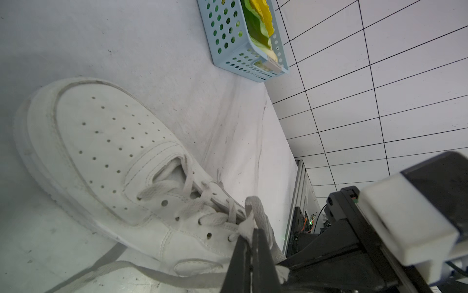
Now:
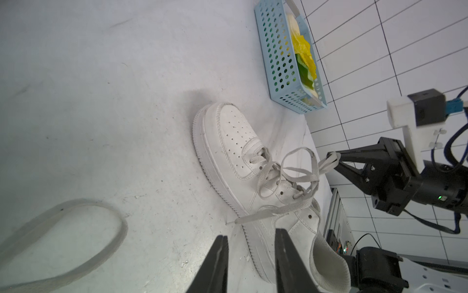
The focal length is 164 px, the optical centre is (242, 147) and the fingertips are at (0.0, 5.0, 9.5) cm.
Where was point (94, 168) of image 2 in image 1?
out of view
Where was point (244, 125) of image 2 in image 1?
[130, 123]
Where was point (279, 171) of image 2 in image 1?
[203, 199]
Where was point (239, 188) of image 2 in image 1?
[135, 238]
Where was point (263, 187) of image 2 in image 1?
[174, 234]
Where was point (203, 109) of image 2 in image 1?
[27, 99]
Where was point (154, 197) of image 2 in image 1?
out of view
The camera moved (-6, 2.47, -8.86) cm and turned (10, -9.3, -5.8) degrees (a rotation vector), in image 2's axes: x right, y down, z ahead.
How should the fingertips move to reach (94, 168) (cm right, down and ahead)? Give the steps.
Same point in image 1: out of view, so can't triangulate
Estimated depth ≈ 14.0 cm
Right of the camera = (x - centre x) × depth / focal length = (94 - 242) × 14.0 / 164 = -12.6 cm
Down from the camera = (y - centre y) × depth / focal length = (168 - 147) × 14.0 / 164 = 1.8 cm
Offset = (right, down, depth) - fingertips = (-12.6, 1.8, 14.0) - (0.0, 5.0, 9.5) = (-12.6, -3.2, 4.5) cm
Would the fingertips close on that exact spot? no
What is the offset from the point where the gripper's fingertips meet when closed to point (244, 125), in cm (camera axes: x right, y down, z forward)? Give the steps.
Same point in image 1: (130, 123)
Lens distortion: small
Without the rotation = (130, 123) rotated by (-10, 9.3, 5.8) degrees = (168, 144)
Disparity in x = 168 - 244 = -76 px
Pixels from centre = 168 - 242 = -74 px
Depth = (focal length × move right - pixels from centre × move ahead) / disparity = (164 × (-6) - (-74) × (-8.86)) / (-76) = (-984 - 655.64) / (-76) = -1639.64 / (-76) = 21.6 cm
Right of the camera ≈ 0.3 cm
Down from the camera ≈ -2.6 cm
Offset = (right, down, depth) - fingertips = (0.3, -2.6, 21.6) - (0.0, 5.0, 9.5) = (0.3, -7.6, 12.1) cm
Would the fingertips close on that exact spot? no
